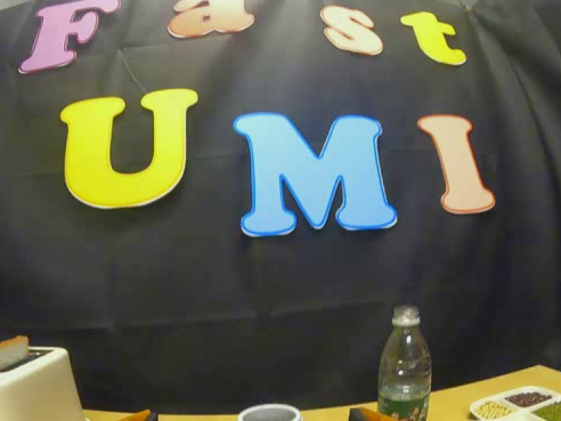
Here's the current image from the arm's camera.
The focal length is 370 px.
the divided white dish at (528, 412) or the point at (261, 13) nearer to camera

divided white dish at (528, 412)

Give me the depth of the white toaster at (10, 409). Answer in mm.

255

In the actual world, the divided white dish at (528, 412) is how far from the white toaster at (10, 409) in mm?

661

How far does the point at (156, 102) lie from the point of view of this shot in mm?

787

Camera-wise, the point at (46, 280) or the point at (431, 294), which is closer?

point at (46, 280)

